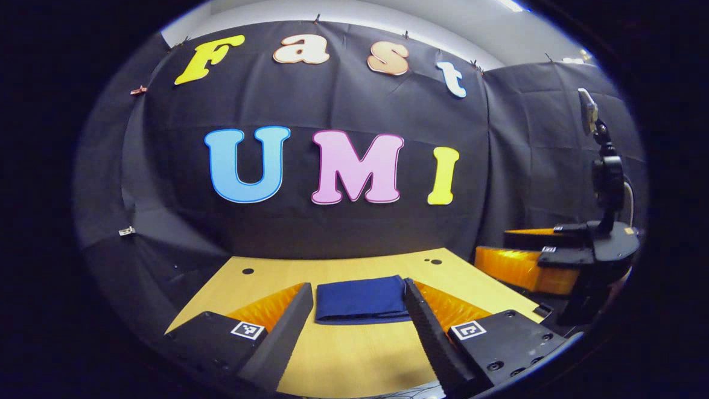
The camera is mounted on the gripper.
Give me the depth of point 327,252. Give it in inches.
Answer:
I'd say 29.3 inches.
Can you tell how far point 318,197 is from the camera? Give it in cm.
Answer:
Approximately 66.5 centimeters.
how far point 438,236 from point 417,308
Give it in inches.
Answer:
Looks like 31.4 inches.
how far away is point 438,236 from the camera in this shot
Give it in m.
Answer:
Point 438,236 sits about 0.820 meters away.
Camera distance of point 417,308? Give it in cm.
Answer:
Estimated at 11.0 centimeters.
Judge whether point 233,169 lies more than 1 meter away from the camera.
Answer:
no
